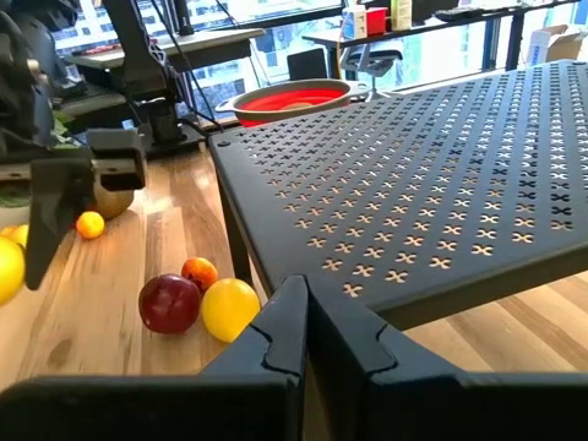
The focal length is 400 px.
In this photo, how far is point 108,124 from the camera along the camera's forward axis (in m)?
1.07

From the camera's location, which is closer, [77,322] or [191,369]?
[191,369]

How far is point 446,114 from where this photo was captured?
0.27 metres

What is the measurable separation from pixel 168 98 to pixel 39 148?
0.47m

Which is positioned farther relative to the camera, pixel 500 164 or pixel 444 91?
pixel 444 91

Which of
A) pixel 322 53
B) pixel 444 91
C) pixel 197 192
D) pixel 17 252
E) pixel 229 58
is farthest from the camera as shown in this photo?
pixel 322 53

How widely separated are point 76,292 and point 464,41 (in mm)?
4085

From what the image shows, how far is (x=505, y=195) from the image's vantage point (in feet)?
0.57

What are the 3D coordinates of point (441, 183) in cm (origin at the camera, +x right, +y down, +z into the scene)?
(6.8, -1.7, 18.7)

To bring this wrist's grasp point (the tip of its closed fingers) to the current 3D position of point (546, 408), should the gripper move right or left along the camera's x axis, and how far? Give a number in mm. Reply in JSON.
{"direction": "right", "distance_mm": 18}

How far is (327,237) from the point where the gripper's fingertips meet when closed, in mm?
52

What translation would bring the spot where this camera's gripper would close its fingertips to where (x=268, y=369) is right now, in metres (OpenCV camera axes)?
(-0.009, 0.003, -0.051)

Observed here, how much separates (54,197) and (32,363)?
0.520 ft

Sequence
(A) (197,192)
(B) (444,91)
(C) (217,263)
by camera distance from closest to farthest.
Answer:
(B) (444,91)
(C) (217,263)
(A) (197,192)

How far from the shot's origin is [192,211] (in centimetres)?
52.0

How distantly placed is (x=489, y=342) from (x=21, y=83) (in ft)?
1.15

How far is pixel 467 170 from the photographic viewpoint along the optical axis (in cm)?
19.6

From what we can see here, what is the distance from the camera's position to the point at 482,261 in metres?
0.14

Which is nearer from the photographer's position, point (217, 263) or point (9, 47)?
point (9, 47)

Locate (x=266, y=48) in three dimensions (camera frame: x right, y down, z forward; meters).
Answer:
(-0.242, -1.479, 3.402)

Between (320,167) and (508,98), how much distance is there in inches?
6.37

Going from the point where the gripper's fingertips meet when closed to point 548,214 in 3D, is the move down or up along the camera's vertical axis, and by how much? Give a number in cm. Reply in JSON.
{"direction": "up", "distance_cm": 2.1}

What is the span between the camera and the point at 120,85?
1053 millimetres

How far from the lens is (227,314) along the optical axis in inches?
11.16

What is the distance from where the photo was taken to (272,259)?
15.1 centimetres

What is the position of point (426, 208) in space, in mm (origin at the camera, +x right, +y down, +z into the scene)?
(56, -5, 170)

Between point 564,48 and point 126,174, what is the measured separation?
4.65m
